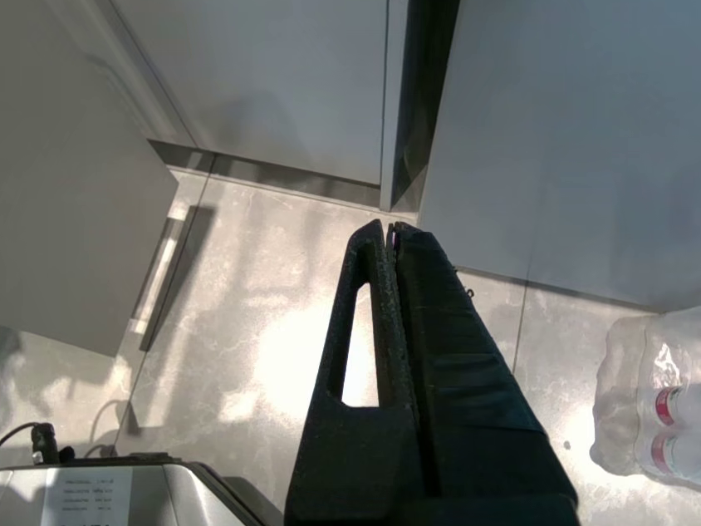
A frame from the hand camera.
Distance of the metal box near x=83, y=508 from the lens, in mm? Return JSON.
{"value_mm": 616}
Pick the nearer of the point at x=252, y=39 and the floor near x=246, y=317. Return JSON.
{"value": "point at x=252, y=39"}
How far away does the point at x=355, y=385 sit from the point where this was shot, in mm? Return JSON.
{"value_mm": 863}
How far from the camera would you say the point at x=123, y=33 is, in mm? Return JSON.
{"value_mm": 637}
